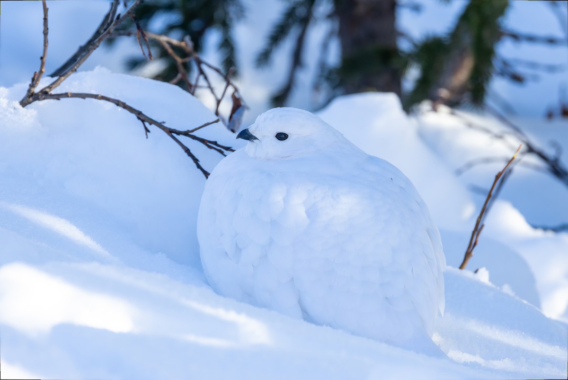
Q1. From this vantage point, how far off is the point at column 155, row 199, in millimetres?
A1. 613 millimetres

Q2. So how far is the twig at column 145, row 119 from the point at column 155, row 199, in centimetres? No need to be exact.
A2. 6 centimetres

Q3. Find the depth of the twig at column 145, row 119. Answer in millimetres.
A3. 611 millimetres

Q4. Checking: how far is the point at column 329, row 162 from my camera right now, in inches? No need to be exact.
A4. 23 inches

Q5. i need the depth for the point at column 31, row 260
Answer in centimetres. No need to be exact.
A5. 47 centimetres

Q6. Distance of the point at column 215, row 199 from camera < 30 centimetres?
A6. no

